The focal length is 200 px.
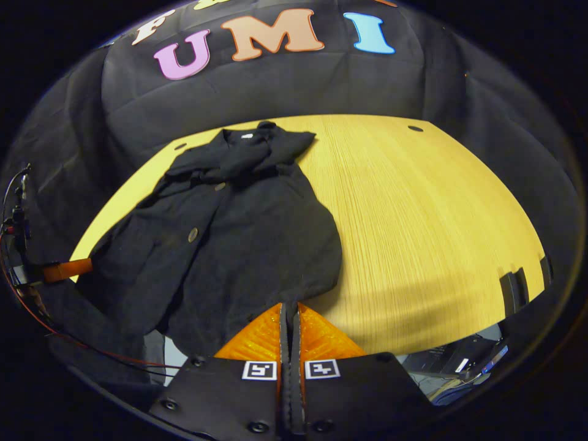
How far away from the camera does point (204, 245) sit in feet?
0.74

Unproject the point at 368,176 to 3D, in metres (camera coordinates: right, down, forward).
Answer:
(0.124, -0.086, 0.315)

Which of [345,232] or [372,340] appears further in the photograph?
[345,232]

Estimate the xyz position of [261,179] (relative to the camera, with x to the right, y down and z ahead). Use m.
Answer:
(-0.052, -0.077, 0.319)

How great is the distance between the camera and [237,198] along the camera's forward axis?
0.29 metres

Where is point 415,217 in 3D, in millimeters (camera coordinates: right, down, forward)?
(162, -9, 235)

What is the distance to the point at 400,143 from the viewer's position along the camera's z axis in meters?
0.44

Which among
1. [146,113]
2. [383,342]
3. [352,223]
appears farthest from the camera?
[146,113]

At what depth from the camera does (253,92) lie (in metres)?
0.67

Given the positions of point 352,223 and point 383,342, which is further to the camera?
point 352,223

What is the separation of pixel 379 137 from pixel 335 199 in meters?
0.34

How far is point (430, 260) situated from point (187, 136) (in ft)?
3.10

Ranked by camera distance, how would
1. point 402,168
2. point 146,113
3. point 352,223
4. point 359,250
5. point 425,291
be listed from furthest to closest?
point 146,113 > point 402,168 > point 352,223 > point 359,250 > point 425,291

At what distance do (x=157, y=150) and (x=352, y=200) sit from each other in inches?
38.16

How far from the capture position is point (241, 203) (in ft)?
0.91

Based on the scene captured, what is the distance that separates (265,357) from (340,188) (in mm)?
269

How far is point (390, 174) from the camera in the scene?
12.40 inches

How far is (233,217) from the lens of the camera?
25.6 cm

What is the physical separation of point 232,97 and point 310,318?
2.995ft

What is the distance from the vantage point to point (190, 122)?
73.7cm

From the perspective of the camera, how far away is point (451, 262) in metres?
0.18

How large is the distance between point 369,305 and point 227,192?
25.6 centimetres

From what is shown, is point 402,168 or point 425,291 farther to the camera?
point 402,168
